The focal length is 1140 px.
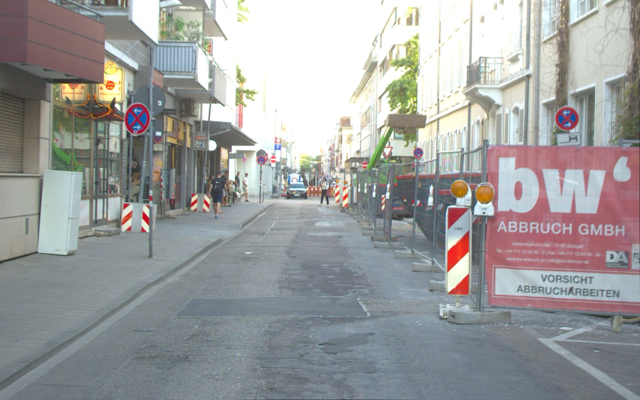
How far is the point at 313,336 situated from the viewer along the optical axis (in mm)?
11786

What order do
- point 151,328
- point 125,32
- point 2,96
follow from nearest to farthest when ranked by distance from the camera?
point 151,328
point 2,96
point 125,32

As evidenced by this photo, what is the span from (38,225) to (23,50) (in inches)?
161

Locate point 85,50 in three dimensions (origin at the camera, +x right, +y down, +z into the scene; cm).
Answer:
(-387, -241, 1906)

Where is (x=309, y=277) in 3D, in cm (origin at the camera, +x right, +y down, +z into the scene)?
(-14, 132, 1873)

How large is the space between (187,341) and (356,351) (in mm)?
1850

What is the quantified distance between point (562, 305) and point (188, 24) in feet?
81.0

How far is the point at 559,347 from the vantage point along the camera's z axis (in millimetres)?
11287

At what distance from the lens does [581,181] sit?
40.1 ft

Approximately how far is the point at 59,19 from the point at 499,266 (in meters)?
8.76

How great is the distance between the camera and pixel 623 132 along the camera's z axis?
26.4m

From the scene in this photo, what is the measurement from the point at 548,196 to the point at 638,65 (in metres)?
13.4

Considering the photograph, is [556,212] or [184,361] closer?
[184,361]

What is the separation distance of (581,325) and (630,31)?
13.4m

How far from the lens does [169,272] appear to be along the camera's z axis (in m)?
18.8

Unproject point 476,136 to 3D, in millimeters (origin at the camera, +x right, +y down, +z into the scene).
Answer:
(6920, -2595, 49940)

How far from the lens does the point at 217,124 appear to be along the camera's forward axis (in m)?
49.3

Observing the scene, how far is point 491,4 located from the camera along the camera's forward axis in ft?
150

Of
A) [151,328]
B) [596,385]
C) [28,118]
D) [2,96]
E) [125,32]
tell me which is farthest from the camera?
[125,32]

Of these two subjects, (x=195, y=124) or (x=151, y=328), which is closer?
(x=151, y=328)

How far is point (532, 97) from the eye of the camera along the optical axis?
119 ft

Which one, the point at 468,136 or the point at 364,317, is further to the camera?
the point at 468,136

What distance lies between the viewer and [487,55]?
46733 millimetres
